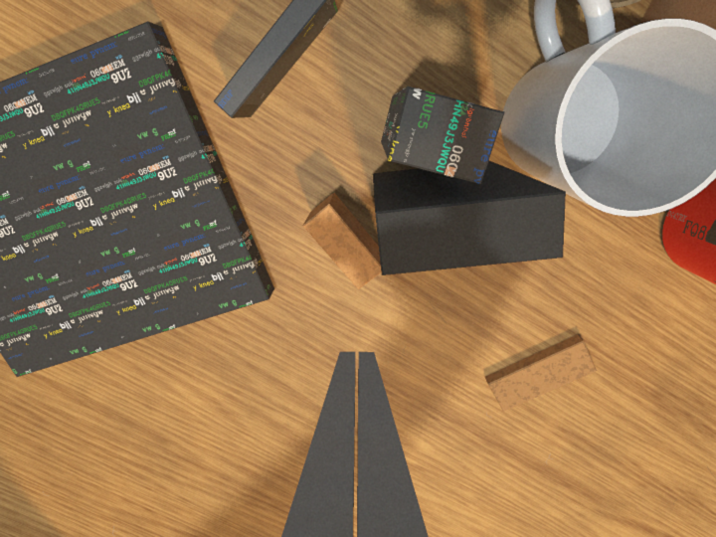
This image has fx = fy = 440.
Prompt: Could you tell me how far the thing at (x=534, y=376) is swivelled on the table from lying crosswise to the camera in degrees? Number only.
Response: 30

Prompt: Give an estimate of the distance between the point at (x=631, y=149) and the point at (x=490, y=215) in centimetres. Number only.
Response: 13.2

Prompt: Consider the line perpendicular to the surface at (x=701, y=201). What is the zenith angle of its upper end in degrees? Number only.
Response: 90

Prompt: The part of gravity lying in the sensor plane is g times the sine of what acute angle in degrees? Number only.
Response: 20

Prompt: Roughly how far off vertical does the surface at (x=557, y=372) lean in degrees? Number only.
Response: 90

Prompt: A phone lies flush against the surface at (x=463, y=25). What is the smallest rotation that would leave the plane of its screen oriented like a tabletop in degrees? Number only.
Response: 0

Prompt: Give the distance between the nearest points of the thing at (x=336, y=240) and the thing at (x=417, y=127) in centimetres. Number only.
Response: 4.3

